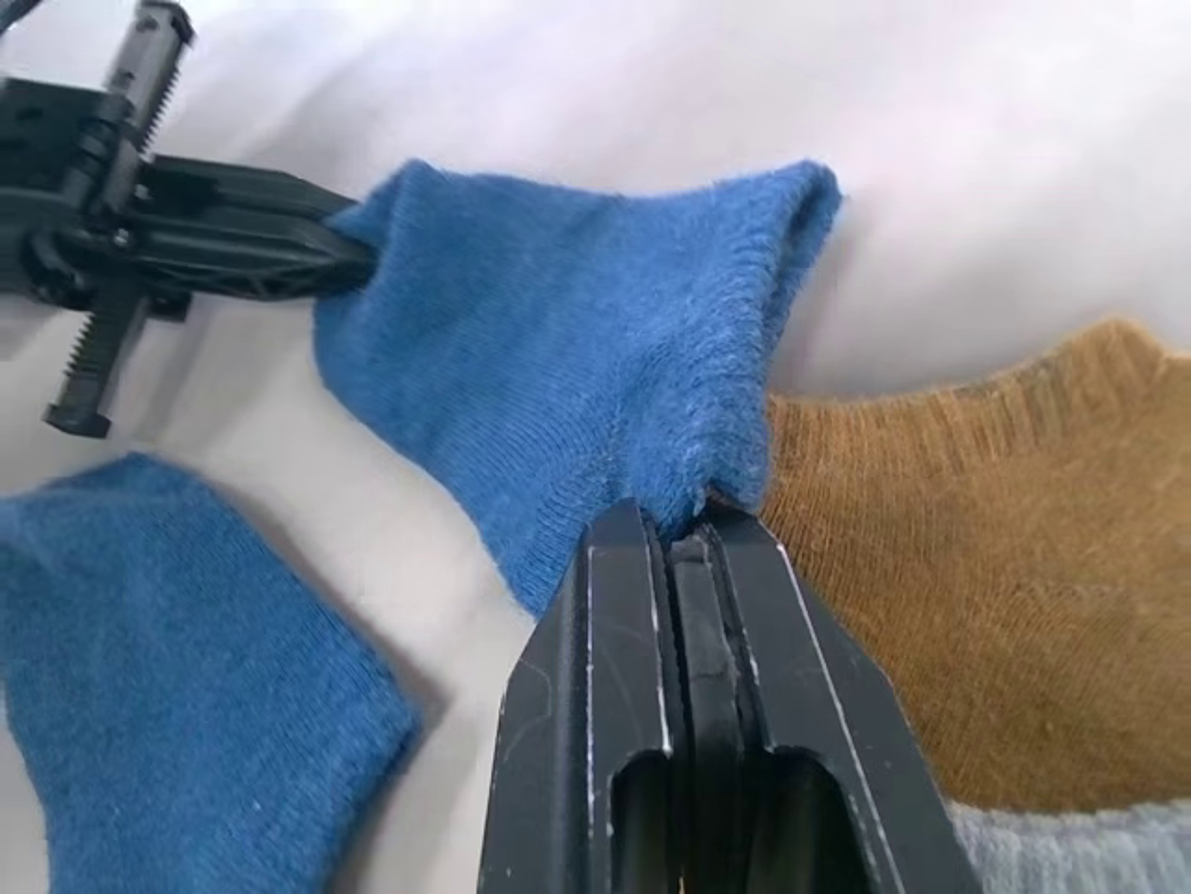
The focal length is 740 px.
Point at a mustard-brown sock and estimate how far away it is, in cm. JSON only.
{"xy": [987, 580], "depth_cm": 10.8}
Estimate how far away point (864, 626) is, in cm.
10.8
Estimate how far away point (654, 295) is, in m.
0.132
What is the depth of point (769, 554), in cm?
7.7
